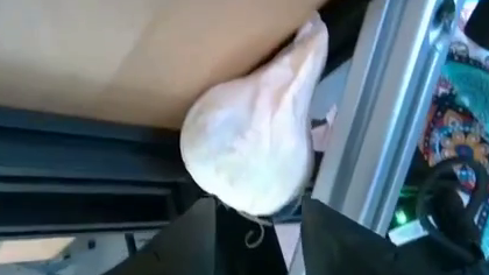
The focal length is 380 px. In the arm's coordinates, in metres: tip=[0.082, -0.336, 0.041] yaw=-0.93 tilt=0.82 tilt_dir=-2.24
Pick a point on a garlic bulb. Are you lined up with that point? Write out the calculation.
Garlic bulb: at (250, 143)
Going straight down, the gripper lands at: (200, 72)
Gap right in the image ≈ 0.010 m
Gap up in the image ≈ -0.010 m
Image right, in the arm's axes = (cos(yaw), sin(yaw)) = (cos(-0.93), sin(-0.93)) = (0.598, -0.802)
Image up, in the arm's axes = (-sin(yaw), cos(yaw)) = (0.802, 0.598)
Move = gap right × image right + gap up × image up = 0.010 × (0.598, -0.802) + (-0.010) × (0.802, 0.598) = (-0.002, -0.014) m
Goal = tip + move = (0.082, -0.336) + (-0.002, -0.014) = (0.080, -0.350) m
Distance to move = √((-0.002)² + (-0.014)²) = 0.014 m
Lined up (within 0.02 m)? 0.014 < 0.02, so yes
